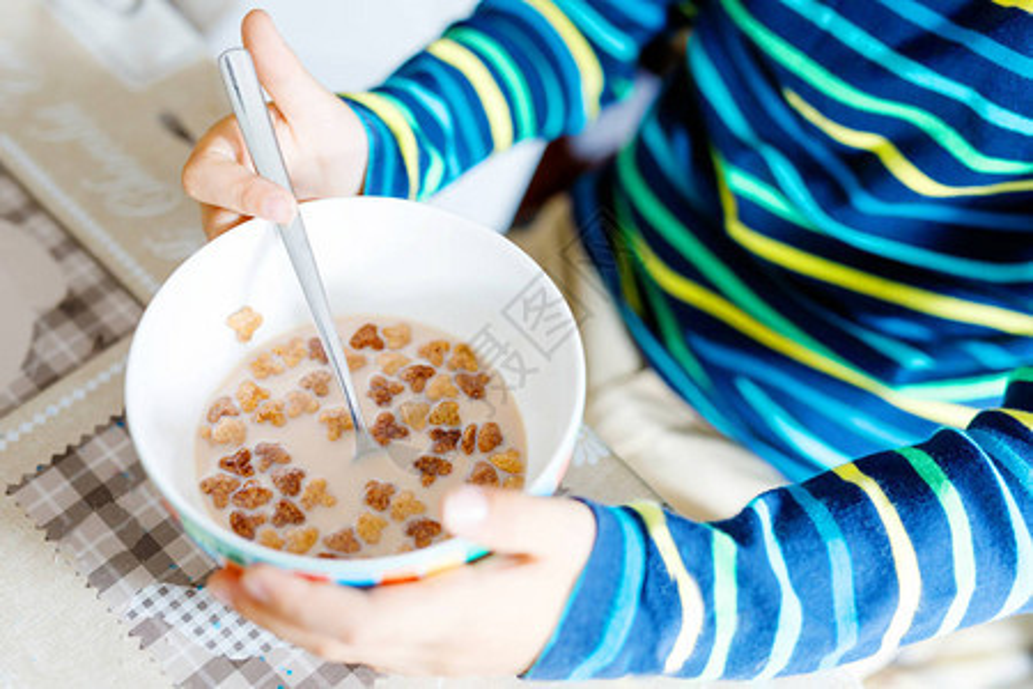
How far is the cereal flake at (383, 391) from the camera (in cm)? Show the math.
Edge pixels: (366, 391), (404, 391)
True span ~ 2.0 cm
Span in pixels = 404 - 366 = 38 px
Focal length ~ 950 px
Distance = focal length * true span / span in pixels = 950 * 2.0 / 38 = 50.0 cm
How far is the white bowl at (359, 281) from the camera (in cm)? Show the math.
Edge pixels: (122, 390), (584, 390)
True span ~ 23.9 cm
Span in pixels = 584 - 122 = 462 px
Distance = focal length * true span / span in pixels = 950 * 23.9 / 462 = 49.1 cm
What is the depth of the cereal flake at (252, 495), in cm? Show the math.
Edge pixels: (231, 496), (273, 496)
True span ~ 2.0 cm
Span in pixels = 273 - 231 = 42 px
Distance = focal length * true span / span in pixels = 950 * 2.0 / 42 = 45.2 cm
